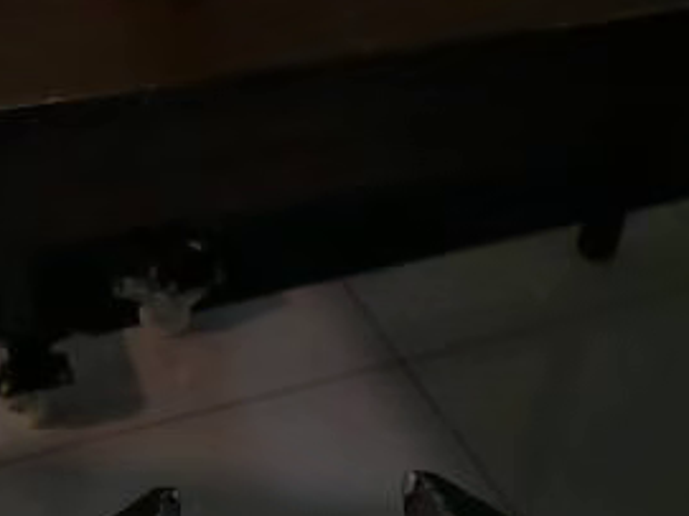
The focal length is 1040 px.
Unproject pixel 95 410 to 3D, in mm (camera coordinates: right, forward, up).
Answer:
(-283, 1153, -173)

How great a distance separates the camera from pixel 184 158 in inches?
14.40

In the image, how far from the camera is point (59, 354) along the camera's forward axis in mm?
1120

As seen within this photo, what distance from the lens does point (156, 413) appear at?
115.6cm

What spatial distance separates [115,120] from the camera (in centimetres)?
34.7

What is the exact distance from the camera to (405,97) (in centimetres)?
38.7

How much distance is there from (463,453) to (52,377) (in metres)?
0.459

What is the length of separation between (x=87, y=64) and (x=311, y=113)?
0.079m

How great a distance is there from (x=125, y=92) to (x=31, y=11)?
0.286 feet

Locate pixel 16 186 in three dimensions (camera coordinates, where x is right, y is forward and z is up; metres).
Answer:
(-0.111, 0.347, 0.024)

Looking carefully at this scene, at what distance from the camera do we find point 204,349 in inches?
49.61

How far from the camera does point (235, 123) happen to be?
1.197 feet

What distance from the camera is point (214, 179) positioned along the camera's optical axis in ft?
1.232

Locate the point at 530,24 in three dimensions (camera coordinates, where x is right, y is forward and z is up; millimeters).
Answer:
(65, 398, 83)

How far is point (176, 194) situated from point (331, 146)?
5.9cm

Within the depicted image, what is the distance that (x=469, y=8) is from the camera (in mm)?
409
